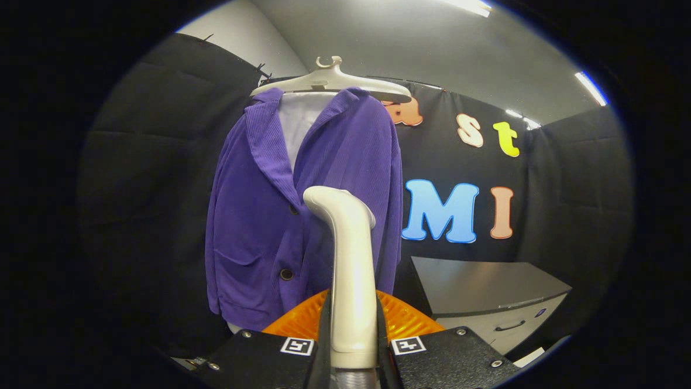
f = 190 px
Q: Depth of the garment steamer at column 351, row 266 from the viewer in metres?
A: 0.116 m.
Q: Which one's further back, point column 468, row 153 or the grey cabinet at column 487, row 289?
A: Point column 468, row 153.
Q: How much farther from the viewer is the white inner shirt at column 299, row 125 than point column 281, row 291 in metres?
A: 0.074 m.
Q: How far away from the viewer does the purple corduroy jacket at column 276, row 224 sit in metres?
A: 0.296 m.
